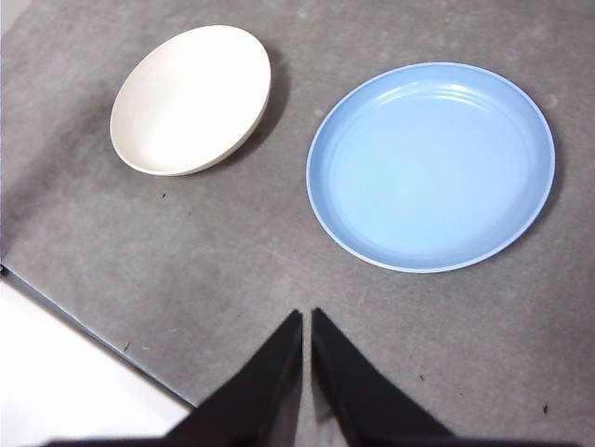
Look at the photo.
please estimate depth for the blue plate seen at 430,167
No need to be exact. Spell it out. three hundred seventy millimetres
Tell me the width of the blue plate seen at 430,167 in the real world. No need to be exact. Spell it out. one hundred ninety-eight millimetres
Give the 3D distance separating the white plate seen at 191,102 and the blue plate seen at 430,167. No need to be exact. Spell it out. two hundred eighty-nine millimetres
